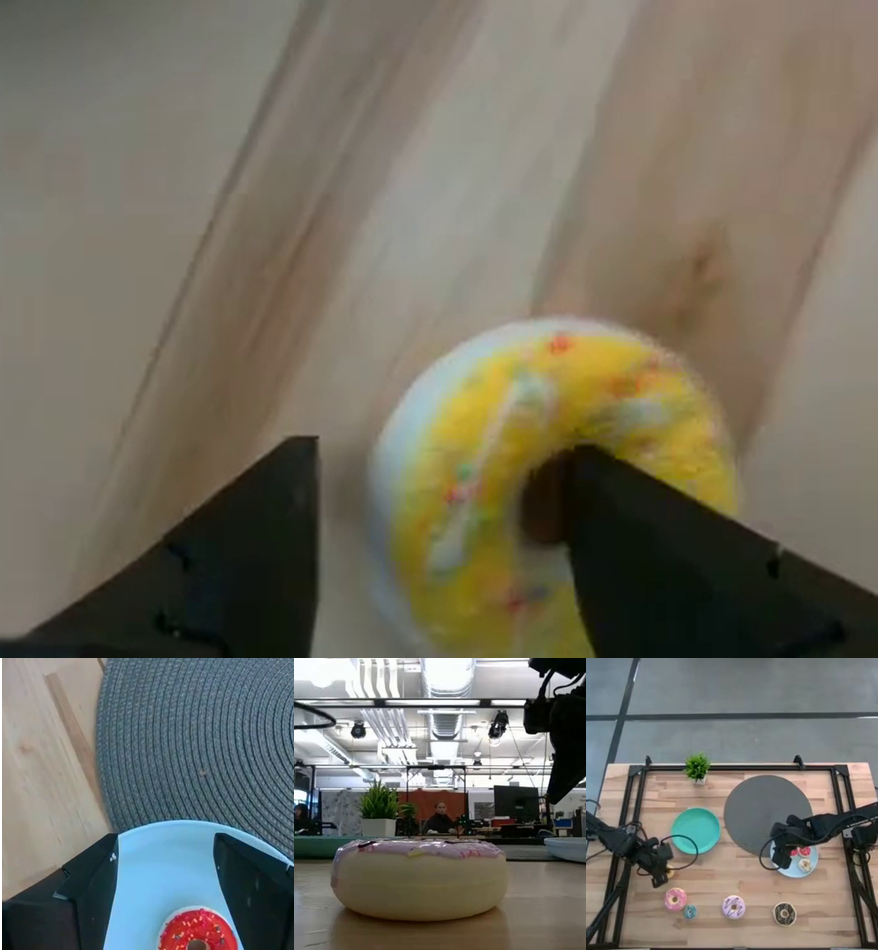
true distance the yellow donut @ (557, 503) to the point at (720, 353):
1.7 inches
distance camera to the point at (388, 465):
4.3 inches
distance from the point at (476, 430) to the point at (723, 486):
1.5 inches
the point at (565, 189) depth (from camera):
4.9 inches
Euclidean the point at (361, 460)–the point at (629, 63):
2.8 inches
